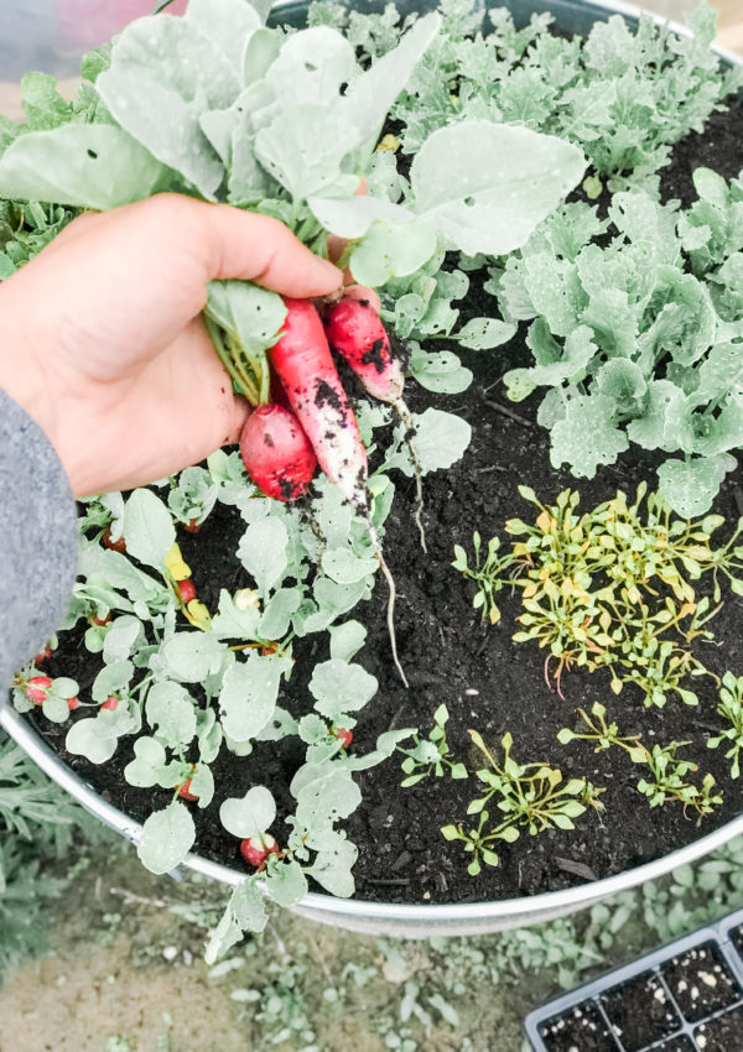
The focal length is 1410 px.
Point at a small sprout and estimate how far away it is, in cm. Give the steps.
Position in the image: (519, 803)
Opposite edges: (443, 836), (585, 779)
Size in pixels = sqrt((585 - 443)^2 + (836 - 779)^2) = 153 px
Physical size: about 6.9 cm
Depth = focal length * physical size / size in pixels = 1410 * 6.9 / 153 = 63.6 cm
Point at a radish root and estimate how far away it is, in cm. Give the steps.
Position in the image: (389, 599)
Opposite edges: (368, 513), (408, 688)
Size in pixels = sqrt((408 - 368)^2 + (688 - 513)^2) = 180 px
Physical size: about 7.9 cm
Depth = focal length * physical size / size in pixels = 1410 * 7.9 / 180 = 61.9 cm
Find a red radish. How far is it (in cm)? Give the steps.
Position in the image: (374, 368)
Opposite edges: (347, 298), (424, 548)
Size in pixels = sqrt((424 - 347)^2 + (548 - 298)^2) = 262 px
Physical size: about 11.2 cm
Depth = focal length * physical size / size in pixels = 1410 * 11.2 / 262 = 60.3 cm
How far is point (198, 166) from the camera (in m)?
0.52
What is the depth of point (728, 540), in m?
0.67
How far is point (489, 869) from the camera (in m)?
0.63
